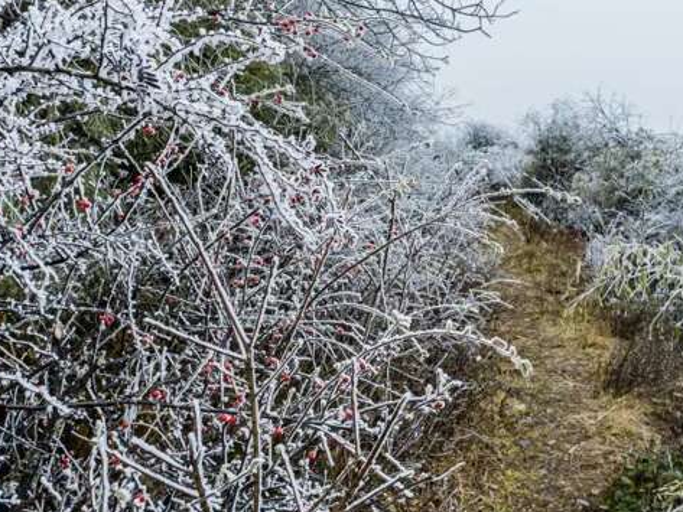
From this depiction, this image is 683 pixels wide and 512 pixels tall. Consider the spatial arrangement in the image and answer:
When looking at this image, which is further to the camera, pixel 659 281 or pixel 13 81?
pixel 659 281

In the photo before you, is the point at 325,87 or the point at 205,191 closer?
the point at 205,191

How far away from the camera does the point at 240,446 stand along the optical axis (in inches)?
96.8

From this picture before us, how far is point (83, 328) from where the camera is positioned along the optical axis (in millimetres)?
2708

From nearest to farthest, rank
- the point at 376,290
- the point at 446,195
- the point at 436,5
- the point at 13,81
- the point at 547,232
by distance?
the point at 13,81 → the point at 376,290 → the point at 436,5 → the point at 446,195 → the point at 547,232

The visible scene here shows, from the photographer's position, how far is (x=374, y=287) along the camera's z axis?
12.5 ft

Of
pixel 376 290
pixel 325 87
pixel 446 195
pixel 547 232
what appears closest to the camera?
pixel 376 290

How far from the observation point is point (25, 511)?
6.51 feet

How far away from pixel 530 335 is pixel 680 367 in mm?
1562

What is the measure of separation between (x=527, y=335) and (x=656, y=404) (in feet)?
5.75

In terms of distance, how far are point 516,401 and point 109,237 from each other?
3.81m

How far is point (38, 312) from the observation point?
2187mm

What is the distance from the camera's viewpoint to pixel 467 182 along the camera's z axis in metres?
4.72

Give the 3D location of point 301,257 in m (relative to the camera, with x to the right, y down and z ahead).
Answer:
(-0.15, 0.00, 2.66)

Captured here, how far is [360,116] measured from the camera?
776 cm

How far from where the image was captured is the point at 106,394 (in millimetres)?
2348

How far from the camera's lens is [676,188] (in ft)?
25.4

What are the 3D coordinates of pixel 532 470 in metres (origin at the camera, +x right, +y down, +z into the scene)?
(1.16, 1.30, 4.21)

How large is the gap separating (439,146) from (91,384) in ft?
29.9

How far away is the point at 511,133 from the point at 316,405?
14.1 metres

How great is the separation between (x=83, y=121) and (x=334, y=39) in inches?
150

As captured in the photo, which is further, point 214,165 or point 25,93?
point 214,165

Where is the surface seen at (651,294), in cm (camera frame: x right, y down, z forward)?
(300, 38, 651)
